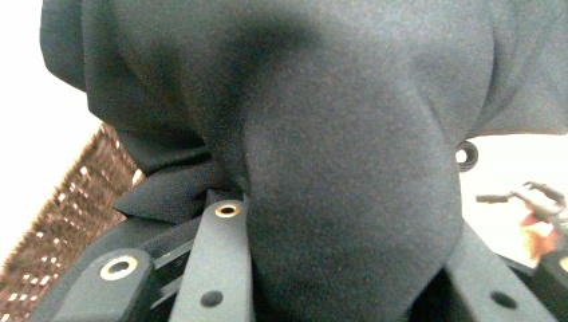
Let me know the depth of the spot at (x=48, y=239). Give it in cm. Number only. 28.5
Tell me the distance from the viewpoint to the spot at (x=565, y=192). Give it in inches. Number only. 13.0
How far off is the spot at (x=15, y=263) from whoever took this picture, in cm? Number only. 26.6
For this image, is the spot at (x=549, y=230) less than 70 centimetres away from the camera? Yes
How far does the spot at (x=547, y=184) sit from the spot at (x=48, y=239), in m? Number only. 0.553
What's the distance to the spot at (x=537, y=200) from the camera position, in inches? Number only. 13.5
